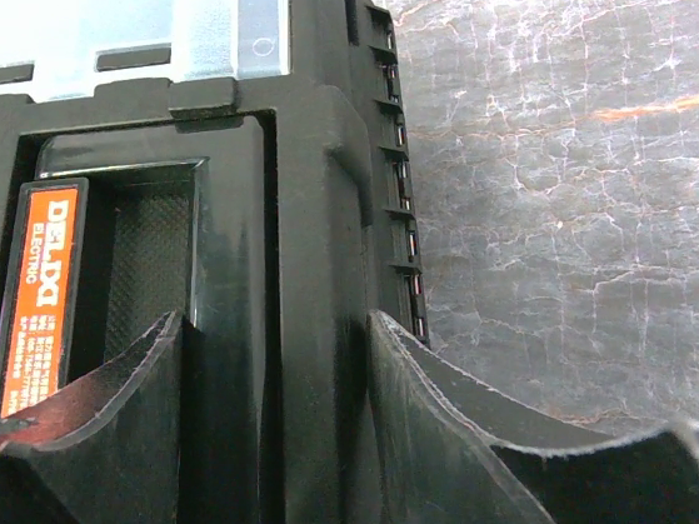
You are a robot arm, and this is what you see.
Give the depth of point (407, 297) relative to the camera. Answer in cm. 18 centimeters
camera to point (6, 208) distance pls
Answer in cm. 14 centimeters
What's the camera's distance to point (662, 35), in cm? 29 centimeters
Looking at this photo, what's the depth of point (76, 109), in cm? 15 centimeters
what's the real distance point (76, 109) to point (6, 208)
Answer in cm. 3 centimeters
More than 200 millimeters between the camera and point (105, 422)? No
